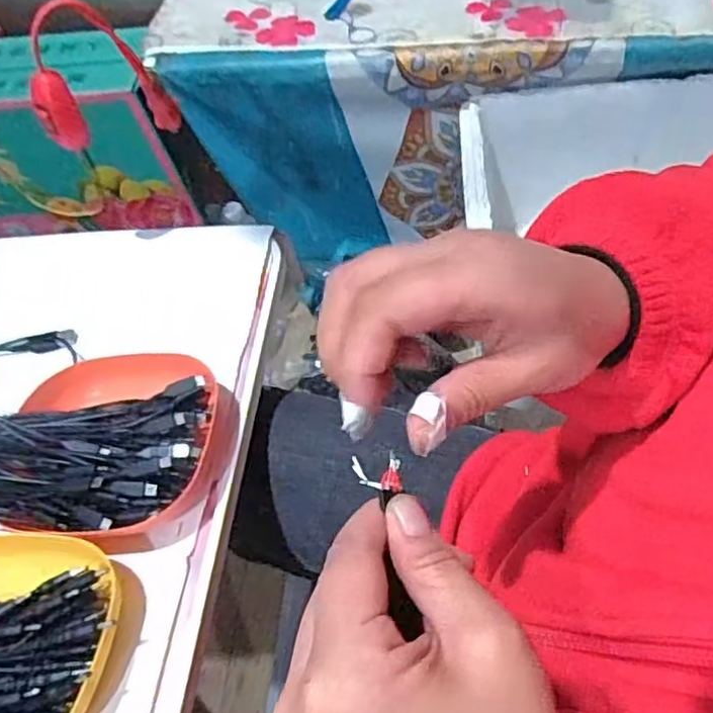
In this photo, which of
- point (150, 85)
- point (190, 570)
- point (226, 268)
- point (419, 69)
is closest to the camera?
point (190, 570)

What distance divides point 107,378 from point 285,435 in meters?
0.13

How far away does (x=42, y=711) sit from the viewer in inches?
14.26

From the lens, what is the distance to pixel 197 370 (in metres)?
0.48

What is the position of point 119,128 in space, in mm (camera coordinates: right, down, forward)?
(-277, -277, 933)

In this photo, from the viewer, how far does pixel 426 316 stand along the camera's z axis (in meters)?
0.22

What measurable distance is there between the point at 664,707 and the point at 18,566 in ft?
1.27

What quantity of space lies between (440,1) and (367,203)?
10.30 inches

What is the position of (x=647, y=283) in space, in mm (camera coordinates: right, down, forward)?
(125, -31, 249)

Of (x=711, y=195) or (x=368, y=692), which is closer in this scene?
(x=368, y=692)

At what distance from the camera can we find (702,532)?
218 millimetres

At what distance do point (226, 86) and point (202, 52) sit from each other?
4.2 cm

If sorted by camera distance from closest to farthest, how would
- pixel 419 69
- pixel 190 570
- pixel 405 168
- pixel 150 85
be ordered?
pixel 190 570, pixel 150 85, pixel 419 69, pixel 405 168

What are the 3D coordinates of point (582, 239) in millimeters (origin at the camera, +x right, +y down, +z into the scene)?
(101, -51, 266)

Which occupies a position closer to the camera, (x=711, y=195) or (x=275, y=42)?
(x=711, y=195)

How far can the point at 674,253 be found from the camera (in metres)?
0.25

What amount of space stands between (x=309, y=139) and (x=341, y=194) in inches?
3.63

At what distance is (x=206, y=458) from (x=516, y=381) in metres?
0.28

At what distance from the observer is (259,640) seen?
2.885 ft

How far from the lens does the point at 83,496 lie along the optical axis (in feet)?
1.38

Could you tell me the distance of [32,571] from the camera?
42.7 cm

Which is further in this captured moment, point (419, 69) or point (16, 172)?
point (16, 172)

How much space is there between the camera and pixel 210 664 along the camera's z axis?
86.7 cm
